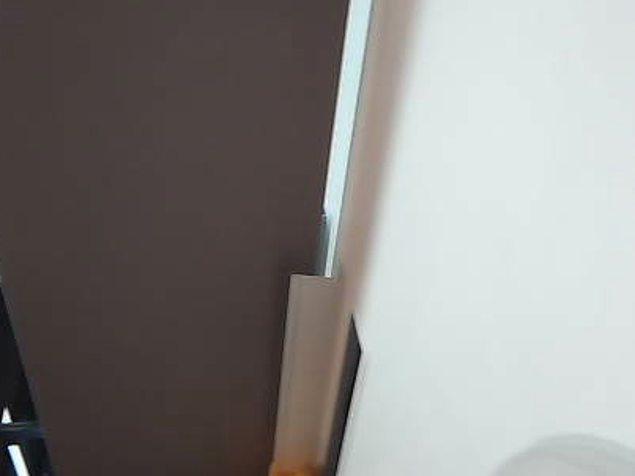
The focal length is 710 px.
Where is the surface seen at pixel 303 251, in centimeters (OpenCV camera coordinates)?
(-1.4, 1.4, 72.9)

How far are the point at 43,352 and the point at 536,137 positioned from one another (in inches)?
24.39

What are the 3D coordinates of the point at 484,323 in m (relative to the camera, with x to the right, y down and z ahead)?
(0.089, 0.046, 0.391)

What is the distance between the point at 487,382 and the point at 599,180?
15.0cm

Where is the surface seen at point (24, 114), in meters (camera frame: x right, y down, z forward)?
(-0.240, -0.102, 0.573)

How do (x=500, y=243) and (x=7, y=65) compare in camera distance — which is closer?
(x=500, y=243)

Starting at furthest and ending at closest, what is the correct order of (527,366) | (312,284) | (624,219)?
(312,284) > (527,366) > (624,219)

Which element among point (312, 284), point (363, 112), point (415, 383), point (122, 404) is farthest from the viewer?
point (122, 404)

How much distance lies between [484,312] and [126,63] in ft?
1.123

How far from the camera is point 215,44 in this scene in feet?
1.841

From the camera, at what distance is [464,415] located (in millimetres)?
429

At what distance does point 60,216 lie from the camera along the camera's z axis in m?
0.649

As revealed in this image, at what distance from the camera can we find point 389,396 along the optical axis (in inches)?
22.97

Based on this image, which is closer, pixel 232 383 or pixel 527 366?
pixel 527 366

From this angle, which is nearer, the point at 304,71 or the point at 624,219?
the point at 624,219

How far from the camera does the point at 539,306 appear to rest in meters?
0.329

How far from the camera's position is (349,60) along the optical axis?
0.612m

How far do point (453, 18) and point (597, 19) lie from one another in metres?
0.149

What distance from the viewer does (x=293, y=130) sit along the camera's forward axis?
629 mm

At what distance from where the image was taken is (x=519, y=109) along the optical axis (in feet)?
1.113

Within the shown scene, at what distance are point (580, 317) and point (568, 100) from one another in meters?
0.087

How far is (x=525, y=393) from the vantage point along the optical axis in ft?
1.141

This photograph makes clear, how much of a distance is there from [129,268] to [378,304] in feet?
0.861
